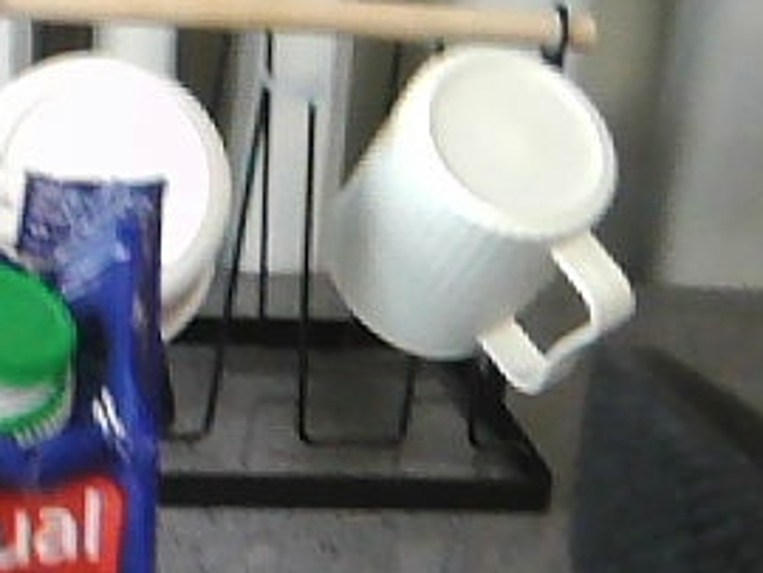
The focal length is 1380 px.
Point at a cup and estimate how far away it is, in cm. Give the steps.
Location: (476, 196)
Opposite edges: (373, 143), (630, 307)
Size in pixels = sqrt((630 - 373)^2 + (307 - 143)^2) = 305 px
Actual size: about 10.1 cm
Distance = focal length * actual size / size in pixels = 1380 * 10.1 / 305 = 45.7 cm
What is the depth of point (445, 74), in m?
0.474
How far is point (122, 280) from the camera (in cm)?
23.9
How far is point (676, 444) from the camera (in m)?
0.090
